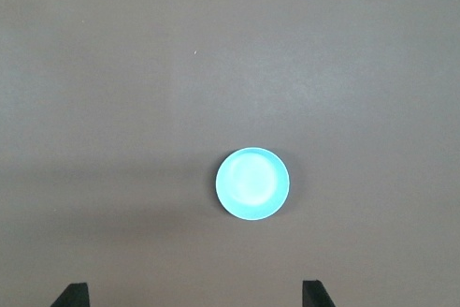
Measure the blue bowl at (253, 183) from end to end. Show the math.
Physical size ≈ 12.3 cm
Endpoints: (215, 183), (290, 183)
Size in the image = 290 − 215 = 75 px
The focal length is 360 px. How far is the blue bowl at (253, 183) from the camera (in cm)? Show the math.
Distance = focal length × physical size ÷ size in the image = 360 × 12.3 ÷ 75 = 59.0 cm
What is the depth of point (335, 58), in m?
0.597
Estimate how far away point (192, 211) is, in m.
0.622
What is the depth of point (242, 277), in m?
0.634
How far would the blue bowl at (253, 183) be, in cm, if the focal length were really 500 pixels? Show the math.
Distance = focal length × physical size ÷ size in the image = 500 × 12.3 ÷ 75 = 82.0 cm
